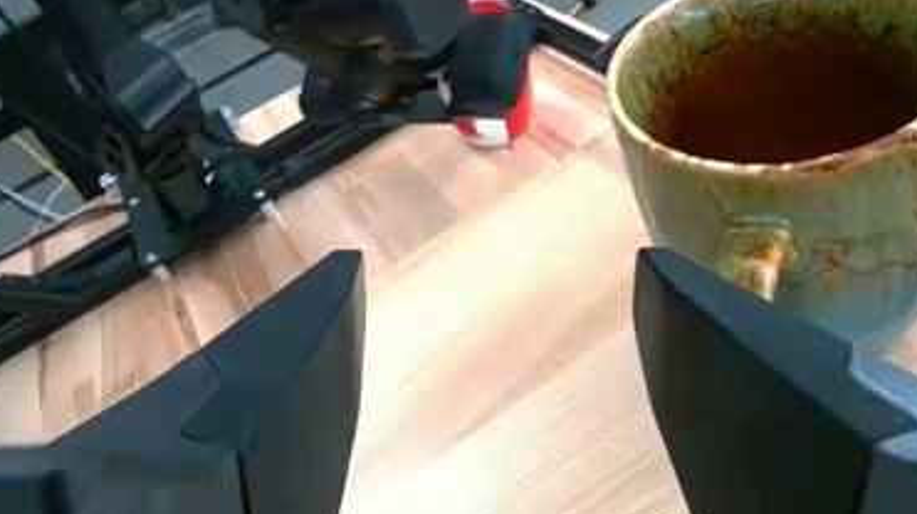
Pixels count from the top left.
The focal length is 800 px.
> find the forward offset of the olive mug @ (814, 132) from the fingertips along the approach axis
16.8 centimetres.
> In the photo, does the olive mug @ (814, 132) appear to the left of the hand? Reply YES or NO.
NO.
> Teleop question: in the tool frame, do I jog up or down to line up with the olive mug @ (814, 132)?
Down.
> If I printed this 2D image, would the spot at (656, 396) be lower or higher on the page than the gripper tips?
Lower.
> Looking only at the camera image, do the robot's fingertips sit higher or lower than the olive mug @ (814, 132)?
Lower.
